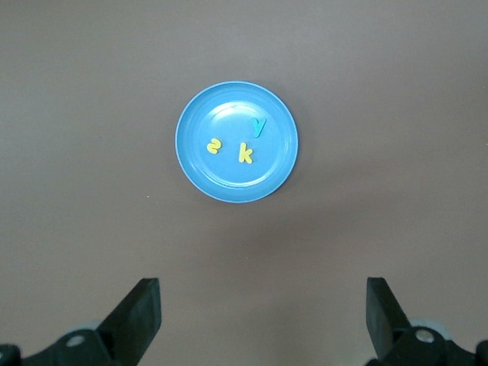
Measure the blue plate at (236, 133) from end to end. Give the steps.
Real span ≈ 19.6 cm
Opposite edges: (193, 98), (279, 184)
Span in pixels = √((279 − 193)² + (184 − 98)²) = 122 px
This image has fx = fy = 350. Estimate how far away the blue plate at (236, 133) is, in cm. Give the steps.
Distance from the camera = focal length × real span ÷ span in pixels = 350 × 19.6 ÷ 122 = 56.2 cm
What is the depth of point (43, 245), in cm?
61.0
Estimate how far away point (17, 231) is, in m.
0.606
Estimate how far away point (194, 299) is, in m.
0.626
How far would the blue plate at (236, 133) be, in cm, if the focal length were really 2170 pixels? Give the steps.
Distance from the camera = focal length × real span ÷ span in pixels = 2170 × 19.6 ÷ 122 = 348.6 cm
